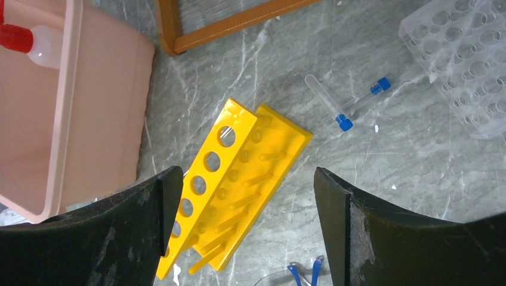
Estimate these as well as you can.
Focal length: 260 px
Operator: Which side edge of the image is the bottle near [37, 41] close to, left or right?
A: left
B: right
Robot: A
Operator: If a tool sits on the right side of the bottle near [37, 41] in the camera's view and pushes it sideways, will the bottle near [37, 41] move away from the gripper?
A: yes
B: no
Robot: A
